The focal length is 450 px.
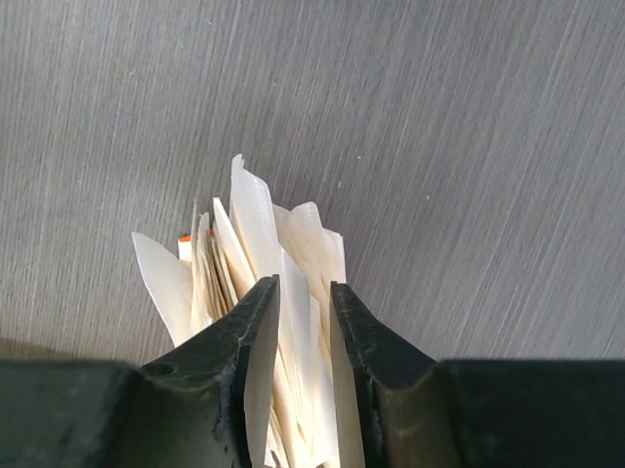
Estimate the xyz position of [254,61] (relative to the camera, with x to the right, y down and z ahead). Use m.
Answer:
(-0.034, -0.102, 0.263)

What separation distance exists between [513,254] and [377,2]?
203 mm

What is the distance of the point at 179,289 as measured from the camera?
0.202 meters

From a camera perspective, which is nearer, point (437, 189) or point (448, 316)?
point (437, 189)

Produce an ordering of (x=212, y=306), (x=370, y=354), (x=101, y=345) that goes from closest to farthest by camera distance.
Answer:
(x=370, y=354) → (x=212, y=306) → (x=101, y=345)

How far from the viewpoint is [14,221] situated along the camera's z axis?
26.1 cm

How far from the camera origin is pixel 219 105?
0.266 metres

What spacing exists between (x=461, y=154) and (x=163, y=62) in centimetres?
19.9

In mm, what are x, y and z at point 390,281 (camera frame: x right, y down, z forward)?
(56, 34, 321)

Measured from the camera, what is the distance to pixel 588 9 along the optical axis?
0.294 meters

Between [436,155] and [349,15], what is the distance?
106 mm

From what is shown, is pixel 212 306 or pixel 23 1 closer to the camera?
pixel 212 306

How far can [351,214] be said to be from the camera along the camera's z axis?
30.1 cm

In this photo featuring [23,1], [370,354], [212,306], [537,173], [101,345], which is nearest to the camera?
[370,354]

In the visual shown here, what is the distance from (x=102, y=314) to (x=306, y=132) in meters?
0.177

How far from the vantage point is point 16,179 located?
0.837 ft

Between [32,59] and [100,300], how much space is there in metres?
0.146

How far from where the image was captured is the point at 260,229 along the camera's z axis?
18.6cm

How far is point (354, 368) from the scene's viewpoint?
77 millimetres

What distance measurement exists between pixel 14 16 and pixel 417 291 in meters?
0.299

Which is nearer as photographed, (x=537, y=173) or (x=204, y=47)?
(x=204, y=47)

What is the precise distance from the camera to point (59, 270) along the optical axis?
274 millimetres

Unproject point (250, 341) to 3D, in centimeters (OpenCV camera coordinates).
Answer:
(-1.3, 2.2, 9.1)
